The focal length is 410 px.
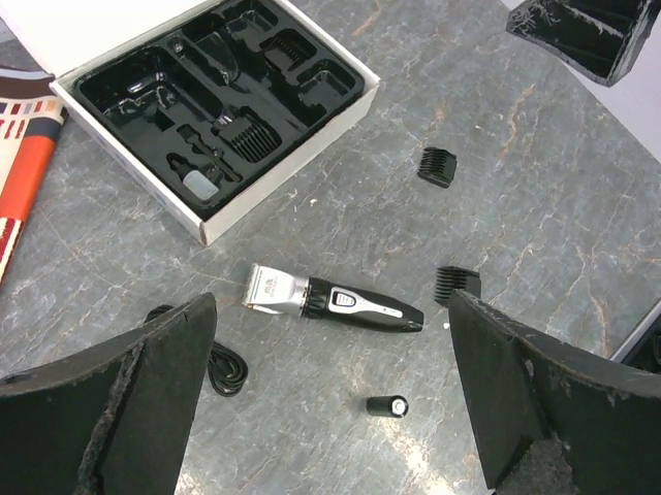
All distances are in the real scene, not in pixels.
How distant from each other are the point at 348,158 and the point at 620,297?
0.385 meters

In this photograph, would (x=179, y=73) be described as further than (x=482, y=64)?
No

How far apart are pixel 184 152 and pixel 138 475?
1.152 ft

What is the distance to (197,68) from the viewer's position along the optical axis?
0.444m

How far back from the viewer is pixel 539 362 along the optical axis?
0.284 feet

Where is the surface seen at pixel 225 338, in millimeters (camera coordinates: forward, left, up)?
(392, 108, -87)

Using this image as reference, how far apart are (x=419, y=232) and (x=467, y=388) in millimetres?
361

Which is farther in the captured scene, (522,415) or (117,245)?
(117,245)

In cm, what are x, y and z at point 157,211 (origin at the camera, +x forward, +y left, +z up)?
(42.2, 18.8, 3.9)

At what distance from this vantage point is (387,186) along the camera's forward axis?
493 millimetres

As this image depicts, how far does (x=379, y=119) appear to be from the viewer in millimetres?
528

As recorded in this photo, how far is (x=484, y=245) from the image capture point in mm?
492

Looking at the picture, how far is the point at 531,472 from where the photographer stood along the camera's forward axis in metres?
0.086

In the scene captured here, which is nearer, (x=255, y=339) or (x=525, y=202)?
(x=255, y=339)

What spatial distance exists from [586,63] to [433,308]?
28.8cm

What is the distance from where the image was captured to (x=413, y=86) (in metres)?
0.561

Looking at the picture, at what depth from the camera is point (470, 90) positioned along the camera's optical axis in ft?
1.907

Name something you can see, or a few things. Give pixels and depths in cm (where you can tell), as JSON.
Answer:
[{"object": "worktop", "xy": [537, 186], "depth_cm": 54.4}, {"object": "small cylinder", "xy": [387, 407], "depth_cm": 34.3}, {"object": "cord", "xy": [221, 367]}, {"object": "box", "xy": [278, 168], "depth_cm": 41.6}, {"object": "comb attachment", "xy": [437, 166], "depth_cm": 50.4}, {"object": "clipper", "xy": [331, 299], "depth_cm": 38.5}]
